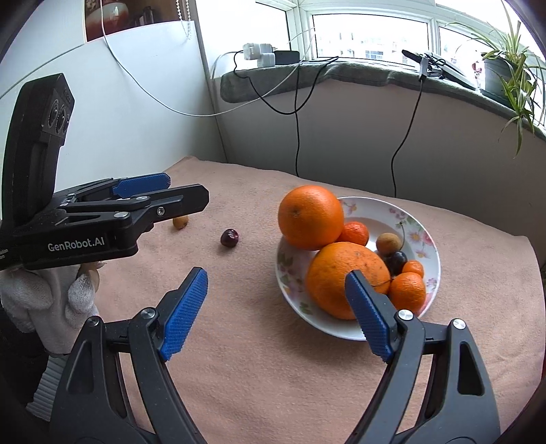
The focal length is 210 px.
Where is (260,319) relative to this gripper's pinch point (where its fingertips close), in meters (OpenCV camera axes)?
(-0.015, 0.067, 0.062)

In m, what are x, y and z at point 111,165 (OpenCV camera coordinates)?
(-0.348, -0.108, 0.340)

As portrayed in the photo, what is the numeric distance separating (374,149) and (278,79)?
10.24 inches

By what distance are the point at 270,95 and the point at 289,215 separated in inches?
14.71

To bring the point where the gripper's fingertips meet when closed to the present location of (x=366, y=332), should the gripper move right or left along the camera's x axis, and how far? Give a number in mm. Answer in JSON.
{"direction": "right", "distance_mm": 41}

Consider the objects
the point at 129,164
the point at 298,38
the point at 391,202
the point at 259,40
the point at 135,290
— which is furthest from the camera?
the point at 298,38

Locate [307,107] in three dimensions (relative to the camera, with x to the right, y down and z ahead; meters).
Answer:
(0.072, -0.235, 0.408)

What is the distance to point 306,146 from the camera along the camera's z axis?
0.471 metres

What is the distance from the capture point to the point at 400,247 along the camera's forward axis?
0.664ft

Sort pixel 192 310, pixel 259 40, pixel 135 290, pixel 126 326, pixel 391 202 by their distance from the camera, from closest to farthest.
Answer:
pixel 126 326 < pixel 192 310 < pixel 135 290 < pixel 391 202 < pixel 259 40

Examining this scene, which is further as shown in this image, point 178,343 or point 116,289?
point 116,289

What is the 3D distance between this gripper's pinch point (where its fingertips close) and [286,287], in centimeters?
6.3

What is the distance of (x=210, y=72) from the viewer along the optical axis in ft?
1.552

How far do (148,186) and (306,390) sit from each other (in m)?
0.234

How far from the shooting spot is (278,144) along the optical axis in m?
0.509

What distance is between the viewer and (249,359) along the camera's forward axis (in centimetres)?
15.8

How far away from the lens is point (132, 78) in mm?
304

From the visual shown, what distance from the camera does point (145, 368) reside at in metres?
0.043

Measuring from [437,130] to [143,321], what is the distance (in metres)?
0.482

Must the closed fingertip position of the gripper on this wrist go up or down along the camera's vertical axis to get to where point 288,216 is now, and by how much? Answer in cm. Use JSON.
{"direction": "up", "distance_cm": 3.6}

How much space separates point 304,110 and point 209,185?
25.9 centimetres

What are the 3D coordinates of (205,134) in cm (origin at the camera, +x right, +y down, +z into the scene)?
(-20.0, -23.8, 55.7)

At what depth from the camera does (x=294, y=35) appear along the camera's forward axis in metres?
0.821

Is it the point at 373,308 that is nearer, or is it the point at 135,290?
the point at 373,308

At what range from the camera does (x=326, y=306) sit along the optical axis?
153 millimetres

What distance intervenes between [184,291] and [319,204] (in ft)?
0.420

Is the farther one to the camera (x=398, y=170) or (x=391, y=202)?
(x=398, y=170)
